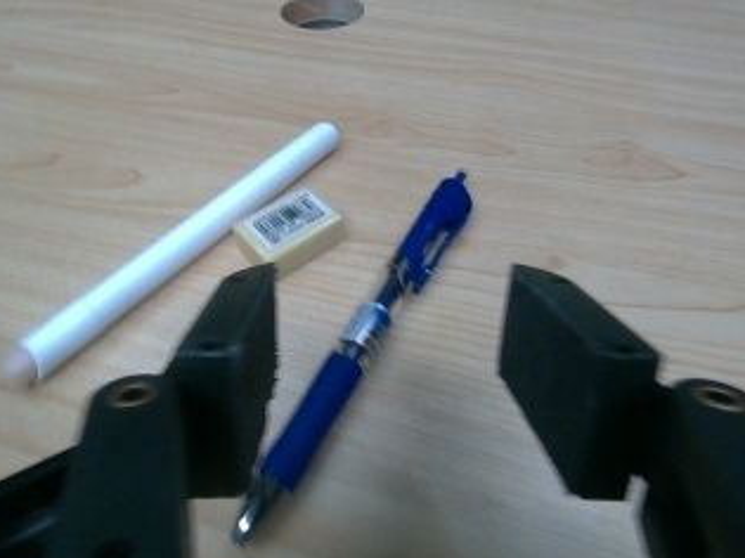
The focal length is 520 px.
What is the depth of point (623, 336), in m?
0.074
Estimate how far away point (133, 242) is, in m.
0.190
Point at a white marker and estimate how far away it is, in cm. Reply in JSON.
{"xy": [180, 242], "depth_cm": 17.5}
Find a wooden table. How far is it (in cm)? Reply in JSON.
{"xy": [609, 131], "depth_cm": 22.5}
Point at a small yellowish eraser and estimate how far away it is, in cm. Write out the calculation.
Pixel: (289, 223)
Opposite edges: (246, 259), (330, 206)
Apparent span = sqrt((330 - 246)**2 + (259 - 206)**2) = 99 px
Actual span ~ 3.4 cm
Distance = focal length * actual span / apparent span = 520 * 3.4 / 99 = 17.9 cm
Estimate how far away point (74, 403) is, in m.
0.150
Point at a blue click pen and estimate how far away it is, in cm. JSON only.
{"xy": [384, 325], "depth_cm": 15.5}
